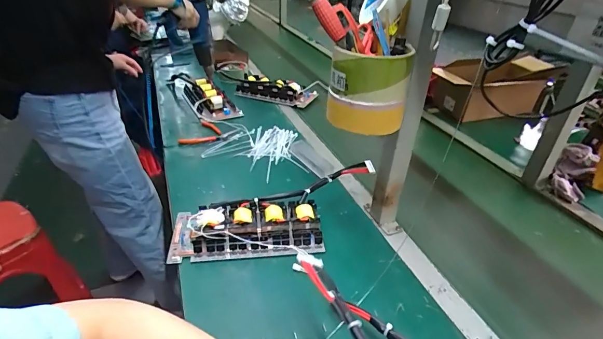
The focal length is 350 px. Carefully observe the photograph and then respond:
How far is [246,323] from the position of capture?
1.831 ft

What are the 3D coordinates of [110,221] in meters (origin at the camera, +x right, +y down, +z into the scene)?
(-0.587, 0.158, 1.084)

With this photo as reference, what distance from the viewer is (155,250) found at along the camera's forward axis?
113.8cm

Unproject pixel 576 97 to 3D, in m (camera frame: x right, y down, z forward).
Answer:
(0.591, -0.154, 0.758)

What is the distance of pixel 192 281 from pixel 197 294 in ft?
0.086

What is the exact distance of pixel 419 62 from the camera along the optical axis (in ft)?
1.739

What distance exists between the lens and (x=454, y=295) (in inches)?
23.66

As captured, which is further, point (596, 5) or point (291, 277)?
point (291, 277)

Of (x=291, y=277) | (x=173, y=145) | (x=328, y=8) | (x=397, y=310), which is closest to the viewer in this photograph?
(x=328, y=8)

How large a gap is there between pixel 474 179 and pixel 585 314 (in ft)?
1.297

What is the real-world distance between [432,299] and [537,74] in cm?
94.4

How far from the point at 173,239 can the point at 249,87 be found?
27.66 inches

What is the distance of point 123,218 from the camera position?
107.1 cm

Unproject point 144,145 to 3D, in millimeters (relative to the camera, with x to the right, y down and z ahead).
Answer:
(-787, -118, 1771)

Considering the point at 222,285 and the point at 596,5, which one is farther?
the point at 222,285

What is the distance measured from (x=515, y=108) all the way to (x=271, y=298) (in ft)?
3.496

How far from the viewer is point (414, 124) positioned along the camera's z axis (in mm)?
606

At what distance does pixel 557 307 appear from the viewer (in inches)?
24.10

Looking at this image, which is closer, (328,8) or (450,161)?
(328,8)

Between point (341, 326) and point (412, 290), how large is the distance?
14.5 centimetres

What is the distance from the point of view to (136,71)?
1160 mm

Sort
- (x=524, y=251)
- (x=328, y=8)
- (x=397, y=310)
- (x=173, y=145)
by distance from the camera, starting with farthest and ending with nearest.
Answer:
(x=173, y=145) > (x=524, y=251) > (x=397, y=310) > (x=328, y=8)

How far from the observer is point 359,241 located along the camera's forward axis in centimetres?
66.9
